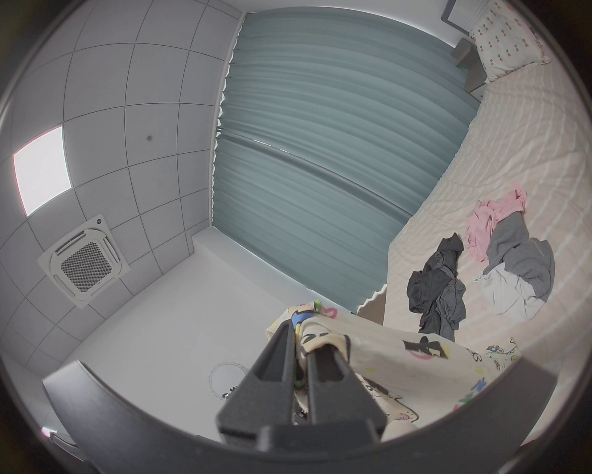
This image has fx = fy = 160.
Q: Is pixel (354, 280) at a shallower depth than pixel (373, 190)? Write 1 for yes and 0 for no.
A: 0
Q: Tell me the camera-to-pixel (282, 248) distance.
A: Pixel (282, 248) sits about 2.25 meters away.
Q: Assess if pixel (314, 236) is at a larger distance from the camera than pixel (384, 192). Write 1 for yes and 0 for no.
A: 1
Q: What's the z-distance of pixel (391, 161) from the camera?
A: The depth is 1.18 meters.
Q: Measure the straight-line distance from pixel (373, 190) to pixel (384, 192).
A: Looks like 0.11 meters.
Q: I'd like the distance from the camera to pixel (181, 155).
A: Maybe 1.58 meters.
